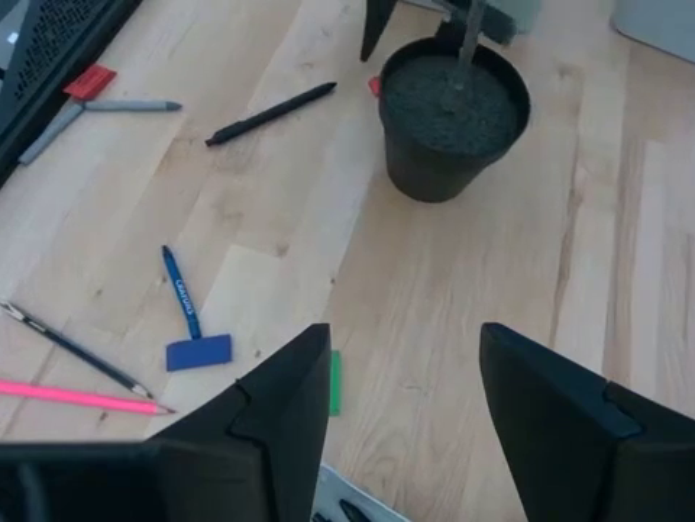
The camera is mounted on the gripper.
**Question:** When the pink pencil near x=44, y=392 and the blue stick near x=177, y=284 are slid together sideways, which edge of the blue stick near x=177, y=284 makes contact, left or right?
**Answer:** Left

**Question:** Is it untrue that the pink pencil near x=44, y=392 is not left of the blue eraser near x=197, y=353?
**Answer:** Yes

